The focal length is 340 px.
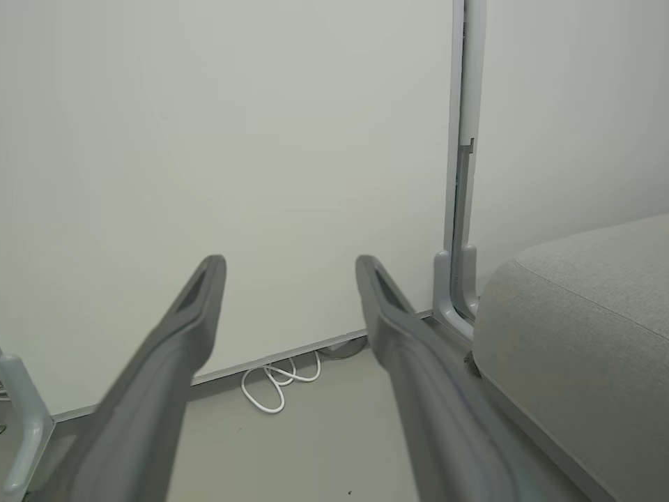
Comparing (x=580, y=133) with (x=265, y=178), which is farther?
(x=580, y=133)

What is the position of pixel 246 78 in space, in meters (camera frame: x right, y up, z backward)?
(-0.154, 0.305, -0.581)

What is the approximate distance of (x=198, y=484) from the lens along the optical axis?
2.010 ft

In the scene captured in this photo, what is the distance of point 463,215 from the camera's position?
2.855ft

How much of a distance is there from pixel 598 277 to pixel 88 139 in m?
0.807

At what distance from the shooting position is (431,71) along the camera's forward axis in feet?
2.308

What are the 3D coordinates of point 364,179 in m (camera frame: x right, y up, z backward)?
(0.063, 0.153, -0.735)

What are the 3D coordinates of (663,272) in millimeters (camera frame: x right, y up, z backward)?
(431, -29, -471)

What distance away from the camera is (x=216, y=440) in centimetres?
69.9

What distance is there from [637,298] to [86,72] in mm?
842

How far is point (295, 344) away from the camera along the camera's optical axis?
821mm

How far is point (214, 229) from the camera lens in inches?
25.72

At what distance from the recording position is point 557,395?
0.509 m

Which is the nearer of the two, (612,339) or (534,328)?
(612,339)

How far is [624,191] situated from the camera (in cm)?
105.3

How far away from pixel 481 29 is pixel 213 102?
566 mm

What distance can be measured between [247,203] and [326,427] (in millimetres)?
488

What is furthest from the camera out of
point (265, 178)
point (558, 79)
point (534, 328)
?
point (558, 79)

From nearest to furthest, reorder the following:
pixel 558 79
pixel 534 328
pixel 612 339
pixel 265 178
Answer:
1. pixel 612 339
2. pixel 534 328
3. pixel 265 178
4. pixel 558 79

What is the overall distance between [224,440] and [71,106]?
26.98 inches

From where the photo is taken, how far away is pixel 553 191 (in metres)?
0.950

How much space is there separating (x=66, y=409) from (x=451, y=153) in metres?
1.010

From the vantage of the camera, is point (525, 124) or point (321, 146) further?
point (525, 124)
